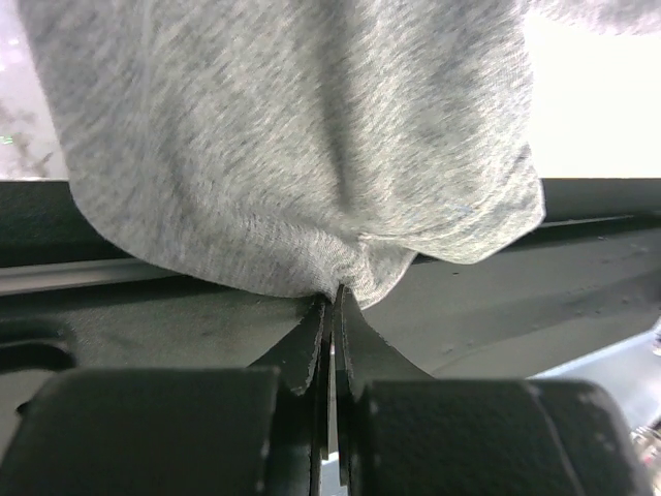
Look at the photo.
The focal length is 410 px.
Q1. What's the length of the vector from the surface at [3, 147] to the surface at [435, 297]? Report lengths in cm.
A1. 15.6 centimetres

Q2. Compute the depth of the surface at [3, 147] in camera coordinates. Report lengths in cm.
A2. 8.3 centimetres

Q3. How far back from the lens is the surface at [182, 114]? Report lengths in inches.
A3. 3.8 inches

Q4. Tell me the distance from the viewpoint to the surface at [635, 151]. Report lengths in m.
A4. 0.198 metres

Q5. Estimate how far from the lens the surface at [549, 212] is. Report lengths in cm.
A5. 19.4 centimetres

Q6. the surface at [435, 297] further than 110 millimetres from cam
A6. yes

